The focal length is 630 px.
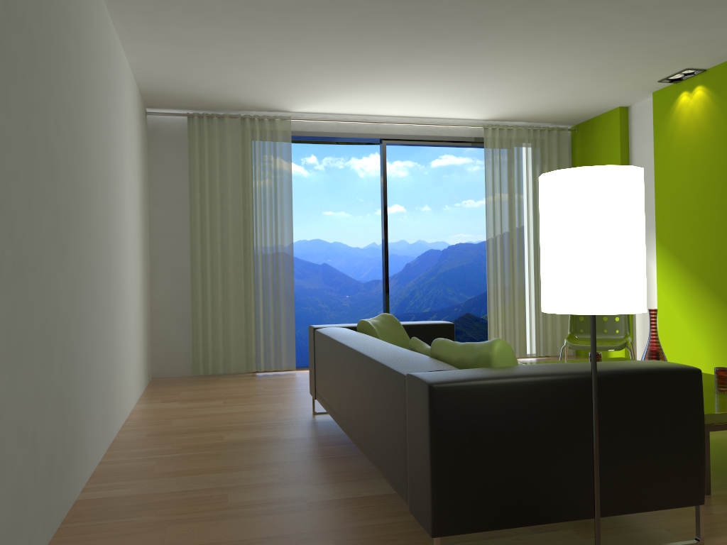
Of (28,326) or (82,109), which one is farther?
(82,109)

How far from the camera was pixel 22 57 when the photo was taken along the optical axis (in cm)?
210

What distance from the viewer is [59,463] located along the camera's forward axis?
2507 mm

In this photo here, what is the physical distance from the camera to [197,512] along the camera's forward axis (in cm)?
260

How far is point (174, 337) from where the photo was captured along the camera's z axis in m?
6.23

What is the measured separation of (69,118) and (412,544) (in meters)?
2.28

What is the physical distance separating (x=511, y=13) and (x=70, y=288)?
311cm

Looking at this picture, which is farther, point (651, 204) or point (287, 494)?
point (651, 204)

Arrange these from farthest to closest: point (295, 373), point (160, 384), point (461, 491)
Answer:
point (295, 373) > point (160, 384) > point (461, 491)

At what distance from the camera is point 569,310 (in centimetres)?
171

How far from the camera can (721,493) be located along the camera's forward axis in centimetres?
270

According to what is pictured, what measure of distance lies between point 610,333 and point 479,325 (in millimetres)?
7810

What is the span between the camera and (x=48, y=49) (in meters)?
2.45

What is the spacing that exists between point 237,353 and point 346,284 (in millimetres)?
6804

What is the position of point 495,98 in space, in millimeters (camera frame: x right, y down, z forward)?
(1269, -1664, 6034)

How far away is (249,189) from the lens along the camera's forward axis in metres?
6.27

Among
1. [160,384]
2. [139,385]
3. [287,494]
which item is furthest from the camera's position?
[160,384]

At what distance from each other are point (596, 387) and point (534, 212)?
5.45m

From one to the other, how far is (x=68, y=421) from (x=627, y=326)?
4066 millimetres

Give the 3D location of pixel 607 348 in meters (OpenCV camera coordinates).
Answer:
(1.81, 0.56, 4.68)

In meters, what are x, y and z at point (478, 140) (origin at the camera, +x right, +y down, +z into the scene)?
(1.28, -1.47, 6.99)

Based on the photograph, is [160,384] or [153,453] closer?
[153,453]

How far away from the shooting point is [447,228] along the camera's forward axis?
1299 centimetres
